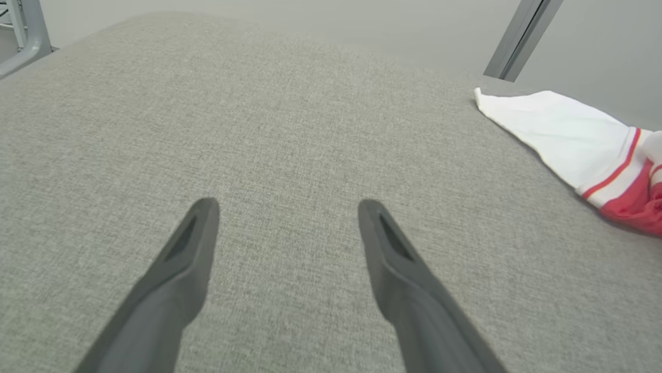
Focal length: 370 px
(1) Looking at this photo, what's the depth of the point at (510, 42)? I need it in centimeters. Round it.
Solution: 66 cm
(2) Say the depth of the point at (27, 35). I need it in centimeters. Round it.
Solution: 82 cm
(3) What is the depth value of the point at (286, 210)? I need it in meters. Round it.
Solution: 0.19 m
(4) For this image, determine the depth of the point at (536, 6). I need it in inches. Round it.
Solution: 25 in
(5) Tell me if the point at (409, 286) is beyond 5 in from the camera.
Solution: no
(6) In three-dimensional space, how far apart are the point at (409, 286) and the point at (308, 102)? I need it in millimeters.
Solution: 217 mm
